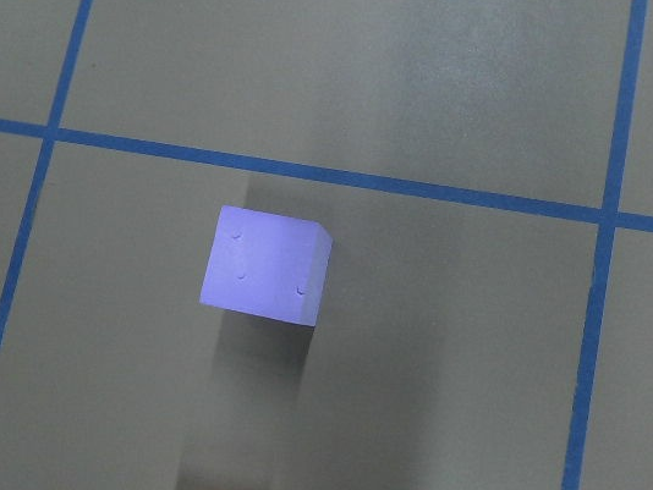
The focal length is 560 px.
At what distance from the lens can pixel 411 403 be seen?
0.362 metres

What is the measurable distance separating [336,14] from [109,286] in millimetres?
256

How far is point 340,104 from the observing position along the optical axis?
1.312 feet

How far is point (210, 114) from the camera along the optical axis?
1.357 ft

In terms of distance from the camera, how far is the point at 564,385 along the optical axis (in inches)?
13.79

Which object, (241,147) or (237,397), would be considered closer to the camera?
(237,397)

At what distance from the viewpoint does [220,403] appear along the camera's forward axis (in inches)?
14.95

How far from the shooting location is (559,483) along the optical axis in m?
0.342

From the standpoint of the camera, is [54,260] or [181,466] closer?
[181,466]

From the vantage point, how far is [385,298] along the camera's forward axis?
37.5 cm

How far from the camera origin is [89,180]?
0.420 m

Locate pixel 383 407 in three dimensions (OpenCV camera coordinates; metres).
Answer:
(0.037, 0.106, 0.364)

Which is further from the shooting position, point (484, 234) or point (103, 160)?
point (103, 160)

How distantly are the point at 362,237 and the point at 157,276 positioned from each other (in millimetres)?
148

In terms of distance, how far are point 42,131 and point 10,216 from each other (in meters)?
0.069

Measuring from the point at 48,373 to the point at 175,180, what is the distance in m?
0.165

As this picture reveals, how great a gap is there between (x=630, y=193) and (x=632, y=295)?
0.065 meters

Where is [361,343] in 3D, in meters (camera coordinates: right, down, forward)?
(0.023, 0.066, 0.372)

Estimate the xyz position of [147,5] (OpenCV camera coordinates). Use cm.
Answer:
(-13.7, -18.3, 43.5)

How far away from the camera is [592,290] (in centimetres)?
35.7

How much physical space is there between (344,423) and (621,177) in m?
0.241
